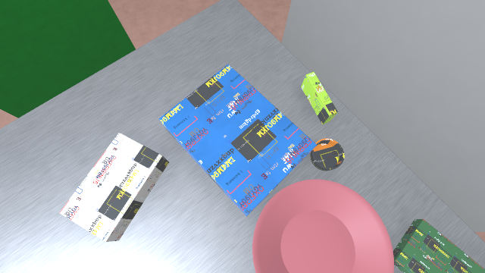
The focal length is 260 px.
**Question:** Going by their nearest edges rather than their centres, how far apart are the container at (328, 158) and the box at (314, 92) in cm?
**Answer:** 3.9 cm

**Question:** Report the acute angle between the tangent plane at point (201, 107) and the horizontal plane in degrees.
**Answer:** 0°

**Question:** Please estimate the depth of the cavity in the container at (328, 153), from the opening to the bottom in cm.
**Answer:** 1.9 cm

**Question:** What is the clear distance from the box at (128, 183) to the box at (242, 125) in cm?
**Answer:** 3.9 cm

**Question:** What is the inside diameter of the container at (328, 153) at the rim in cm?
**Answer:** 5.6 cm

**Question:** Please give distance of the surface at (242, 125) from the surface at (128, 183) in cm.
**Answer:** 22.3 cm

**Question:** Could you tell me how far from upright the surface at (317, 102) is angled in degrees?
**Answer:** 1°

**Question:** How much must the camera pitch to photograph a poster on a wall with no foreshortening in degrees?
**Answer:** 70°

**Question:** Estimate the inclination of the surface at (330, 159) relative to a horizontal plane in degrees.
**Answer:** 0°

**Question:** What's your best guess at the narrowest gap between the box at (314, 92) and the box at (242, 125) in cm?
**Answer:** 6.8 cm

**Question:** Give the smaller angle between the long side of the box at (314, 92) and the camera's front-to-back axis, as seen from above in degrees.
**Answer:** 26°

